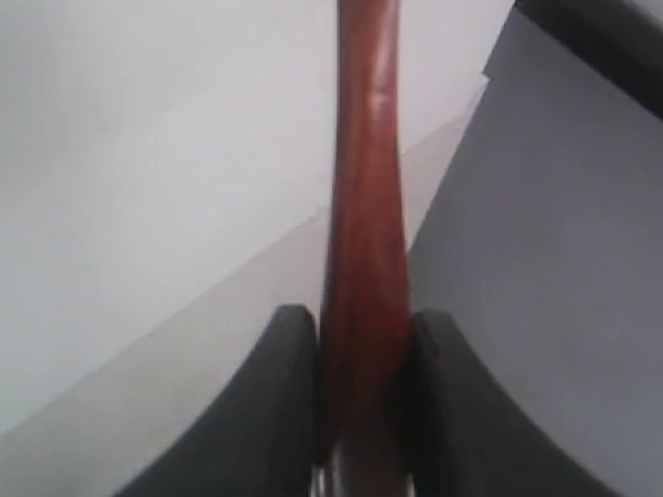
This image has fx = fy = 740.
nearer item, point (586, 419) vs the spoon at (369, 171):
spoon at (369, 171)
farther from camera (point (234, 175) vs point (333, 349)):
point (234, 175)
point (50, 311) depth (from camera) (centimetres):
37
point (396, 375) depth (centimetres):
11
